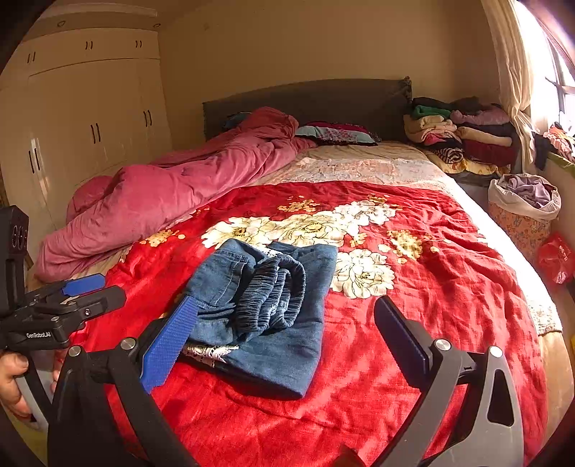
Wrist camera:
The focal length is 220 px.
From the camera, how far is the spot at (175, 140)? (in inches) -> 100.2
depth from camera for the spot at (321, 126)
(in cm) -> 155.2
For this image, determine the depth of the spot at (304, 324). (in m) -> 0.242
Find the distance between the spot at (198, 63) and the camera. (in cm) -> 191.6
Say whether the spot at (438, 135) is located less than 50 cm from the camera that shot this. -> nope
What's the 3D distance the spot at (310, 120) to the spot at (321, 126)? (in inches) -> 13.2
